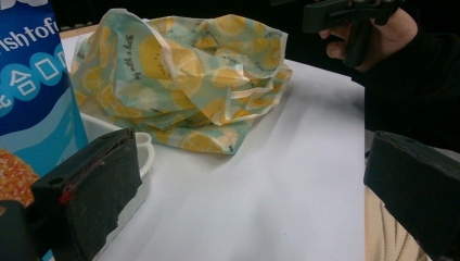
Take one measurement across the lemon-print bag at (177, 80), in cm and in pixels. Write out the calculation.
True size ≈ 24.9 cm
Edge pixels: (73, 73), (284, 88)
Size in the image = √((284 - 73)² + (88 - 73)²) = 212 px
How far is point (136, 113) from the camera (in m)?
0.21
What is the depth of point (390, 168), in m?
0.08
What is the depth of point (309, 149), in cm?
25.9
